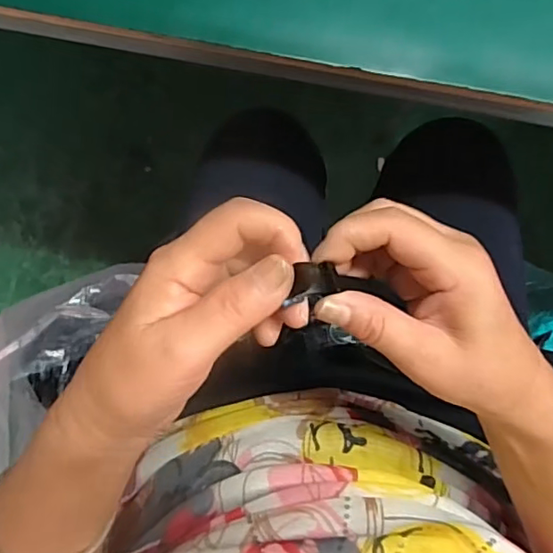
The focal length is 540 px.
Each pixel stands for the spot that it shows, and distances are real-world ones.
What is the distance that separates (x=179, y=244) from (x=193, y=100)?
857 mm

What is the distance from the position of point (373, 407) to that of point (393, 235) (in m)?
0.205

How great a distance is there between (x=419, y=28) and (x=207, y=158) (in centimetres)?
25.2

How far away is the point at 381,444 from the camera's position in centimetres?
37.2

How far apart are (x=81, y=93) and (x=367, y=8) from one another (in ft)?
2.745

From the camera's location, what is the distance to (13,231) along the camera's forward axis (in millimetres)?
1032

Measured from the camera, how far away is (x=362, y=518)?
0.308 meters

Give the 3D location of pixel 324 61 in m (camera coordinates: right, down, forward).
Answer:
(0.028, -0.132, 0.310)

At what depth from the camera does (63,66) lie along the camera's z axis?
0.979 meters

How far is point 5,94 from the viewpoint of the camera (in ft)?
3.249

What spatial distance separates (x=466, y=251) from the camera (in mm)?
232

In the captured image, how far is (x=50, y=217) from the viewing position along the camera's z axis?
1.038 metres

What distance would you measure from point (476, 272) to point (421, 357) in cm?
4.4

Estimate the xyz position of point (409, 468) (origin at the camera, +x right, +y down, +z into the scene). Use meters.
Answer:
(0.085, 0.120, 0.367)

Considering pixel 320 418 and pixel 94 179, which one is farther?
pixel 94 179

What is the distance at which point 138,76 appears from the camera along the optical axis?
3.241 feet

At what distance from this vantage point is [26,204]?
1.029 meters

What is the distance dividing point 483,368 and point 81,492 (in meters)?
0.186

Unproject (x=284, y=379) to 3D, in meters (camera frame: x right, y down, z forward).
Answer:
(0.006, 0.078, 0.440)
